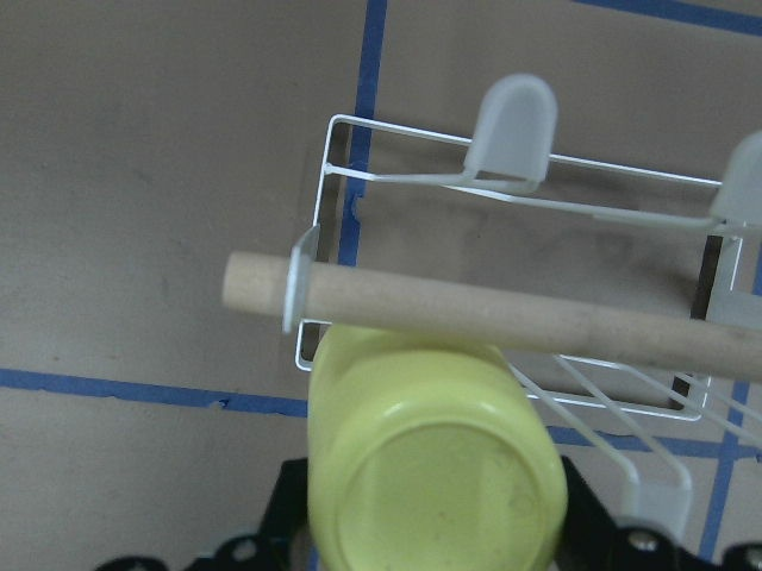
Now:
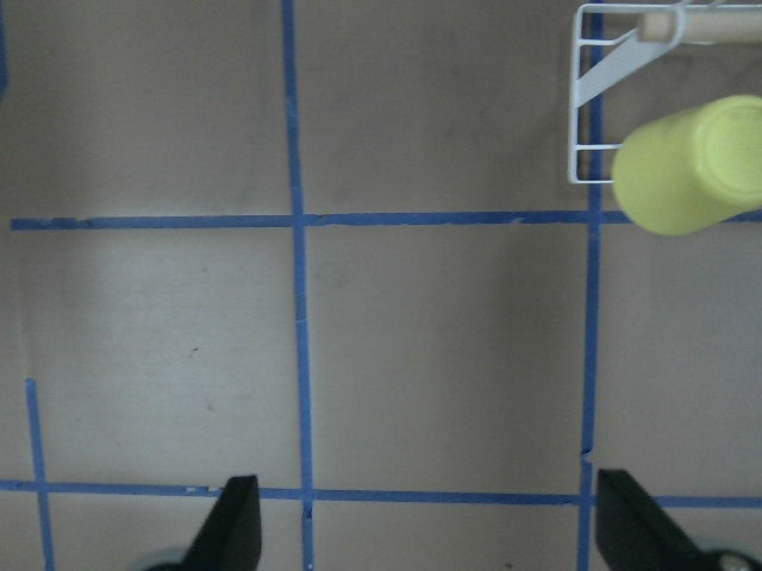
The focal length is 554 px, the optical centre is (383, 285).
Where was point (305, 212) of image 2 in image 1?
out of view
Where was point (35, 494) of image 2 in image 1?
out of view
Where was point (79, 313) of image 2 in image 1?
out of view
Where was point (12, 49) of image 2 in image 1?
out of view
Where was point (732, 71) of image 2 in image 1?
[538, 241]
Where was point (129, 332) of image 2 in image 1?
out of view
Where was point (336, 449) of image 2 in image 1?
out of view
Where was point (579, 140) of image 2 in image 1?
hidden
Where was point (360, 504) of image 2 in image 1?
out of view
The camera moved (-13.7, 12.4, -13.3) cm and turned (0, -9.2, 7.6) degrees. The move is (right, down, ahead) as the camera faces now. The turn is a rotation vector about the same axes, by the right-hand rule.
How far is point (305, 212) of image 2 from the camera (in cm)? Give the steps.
In image 1: out of view, so can't triangulate
Estimated depth ≈ 45.5 cm
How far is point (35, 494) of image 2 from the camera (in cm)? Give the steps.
In image 1: out of view, so can't triangulate
Estimated depth ≈ 50.7 cm
